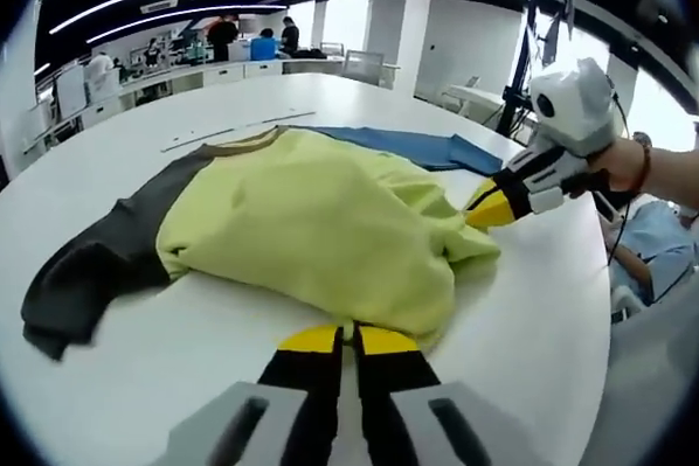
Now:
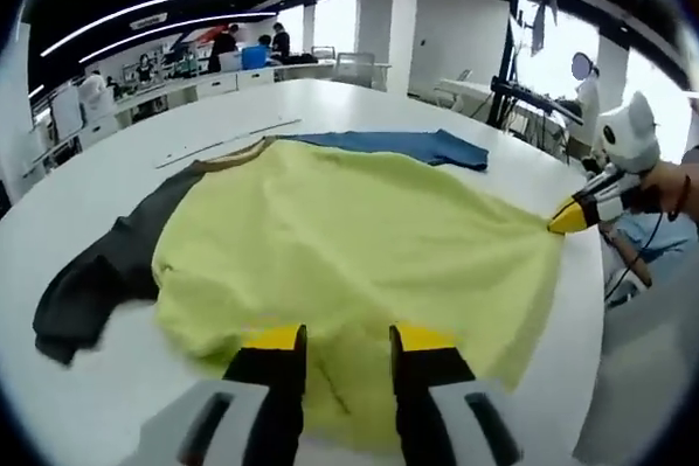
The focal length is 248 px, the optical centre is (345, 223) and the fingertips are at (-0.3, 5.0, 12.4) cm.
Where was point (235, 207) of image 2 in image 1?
[247, 195]
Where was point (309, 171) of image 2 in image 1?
[324, 163]
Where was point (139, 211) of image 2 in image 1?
[142, 194]
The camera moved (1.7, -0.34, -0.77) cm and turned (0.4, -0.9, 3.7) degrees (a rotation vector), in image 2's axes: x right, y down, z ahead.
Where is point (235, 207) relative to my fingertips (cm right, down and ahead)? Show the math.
Match in image 1: (247, 195)
Lens distortion: too large to triangulate
Depth ≈ 21.7 cm
Right of the camera ≈ -10.4 cm
Down from the camera ≈ -1.6 cm
From the fingertips = (right, down, depth) − fingertips = (-10.4, -1.6, 21.7) − (-0.3, 5.0, 12.4) = (-10.1, -6.6, 9.3) cm
Between the fingers? no
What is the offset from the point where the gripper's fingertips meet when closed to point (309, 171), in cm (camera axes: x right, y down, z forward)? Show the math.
Match in image 1: (324, 163)
Lens distortion: small
With the camera's turn undone = (324, 163) rotated by (-0.4, 0.9, -3.7) degrees = (324, 166)
Disparity in x = 324 − 309 = 15 px
Pixels from centre = 324 − 345 = -21 px
Depth = (focal length × move right − pixels from centre × move ahead) / disparity = (248 × 1.7 − (-21) × (-0.77)) / 15 = (421.6 − 16.17) / 15 = 405.43 / 15 = 27.0 cm
Right of the camera ≈ -4.1 cm
Down from the camera ≈ -5.9 cm
From the fingertips = (right, down, depth) − fingertips = (-4.1, -5.9, 27.0) − (-0.3, 5.0, 12.4) = (-3.8, -10.9, 14.6) cm
Between the fingers? no
